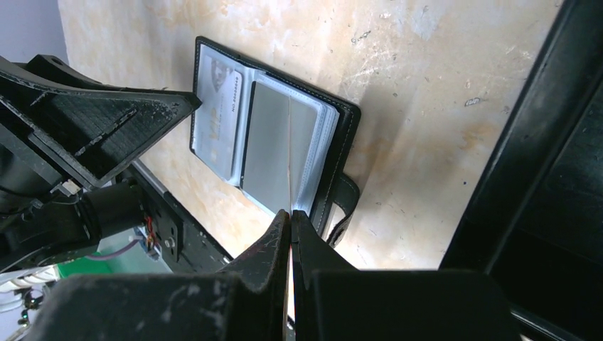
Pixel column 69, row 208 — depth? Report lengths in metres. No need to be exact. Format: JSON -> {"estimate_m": 0.33}
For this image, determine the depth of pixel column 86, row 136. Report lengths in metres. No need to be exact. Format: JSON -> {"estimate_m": 0.20}
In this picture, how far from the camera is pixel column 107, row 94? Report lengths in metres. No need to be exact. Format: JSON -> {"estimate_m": 0.20}
